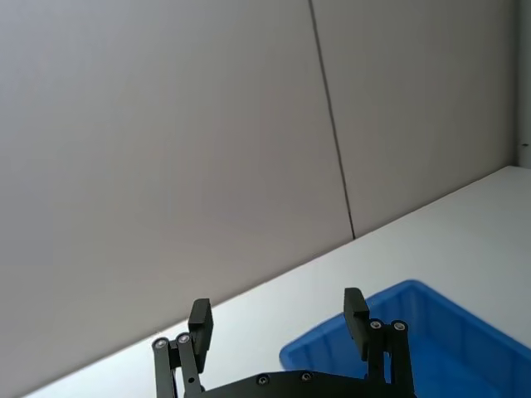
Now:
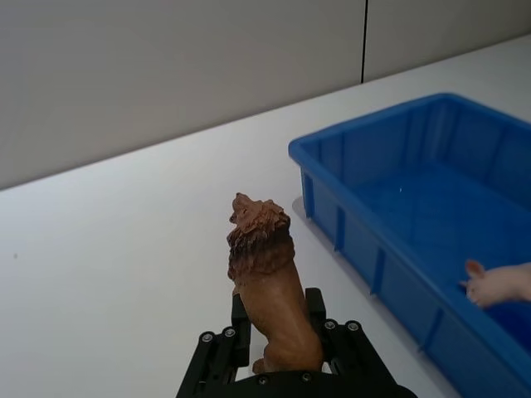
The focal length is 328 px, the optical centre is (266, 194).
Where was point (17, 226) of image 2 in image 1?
out of view
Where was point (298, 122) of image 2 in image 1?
[299, 292]
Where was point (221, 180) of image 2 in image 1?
[233, 367]
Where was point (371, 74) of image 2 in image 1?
[361, 229]
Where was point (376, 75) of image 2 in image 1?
[367, 230]
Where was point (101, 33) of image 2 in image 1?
[133, 248]
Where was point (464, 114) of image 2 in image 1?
[429, 301]
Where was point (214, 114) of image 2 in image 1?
[227, 289]
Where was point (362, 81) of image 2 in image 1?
[355, 237]
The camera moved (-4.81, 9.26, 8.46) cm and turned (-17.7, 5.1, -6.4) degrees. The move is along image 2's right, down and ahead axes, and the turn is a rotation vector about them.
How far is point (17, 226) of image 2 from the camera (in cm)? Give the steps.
Match in image 1: out of view, so can't triangulate
Estimated depth ~ 33.5 cm
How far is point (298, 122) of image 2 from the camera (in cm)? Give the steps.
Match in image 1: (299, 292)
Lens distortion: small
Without the rotation = (299, 292) rotated by (17.7, -5.1, 6.4) degrees = (264, 189)
Parallax in y = 189 - 122 = 67 px
Pixels from centre = 189 - 194 = -5 px
Depth = (focal length * move down - pixels from centre * move ahead) / parallax = (328 * 9.26 - (-5) * 8.46) / 67 = (3037.28 - (-42.3)) / 67 = 3079.58 / 67 = 46.0 cm
